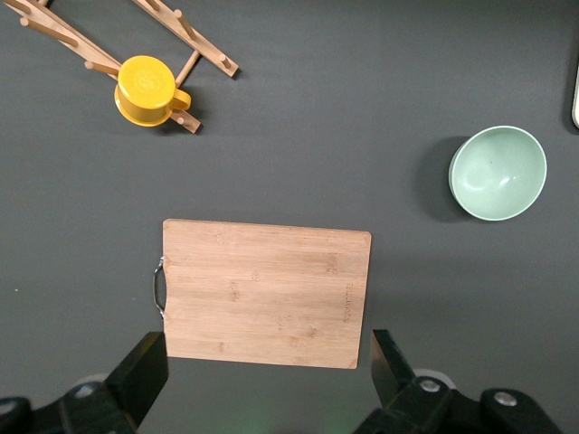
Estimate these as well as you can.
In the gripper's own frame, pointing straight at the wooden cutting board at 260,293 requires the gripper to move down.
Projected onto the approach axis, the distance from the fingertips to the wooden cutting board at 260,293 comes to 40.8 centimetres.
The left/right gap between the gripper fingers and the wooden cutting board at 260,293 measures 4.3 centimetres to the left.
